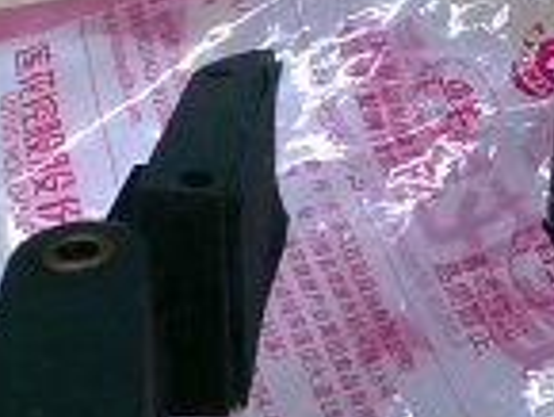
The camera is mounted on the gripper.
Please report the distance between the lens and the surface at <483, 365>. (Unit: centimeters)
Estimated at 13.8 centimeters.
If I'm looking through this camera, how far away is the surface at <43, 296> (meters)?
It's roughly 0.070 meters from the lens.
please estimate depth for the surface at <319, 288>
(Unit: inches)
That's 5.7 inches.
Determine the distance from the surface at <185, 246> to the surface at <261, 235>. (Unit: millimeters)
The distance is about 15 millimeters.
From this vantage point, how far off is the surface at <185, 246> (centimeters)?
Estimated at 7.9 centimeters.
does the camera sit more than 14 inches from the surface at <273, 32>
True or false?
false
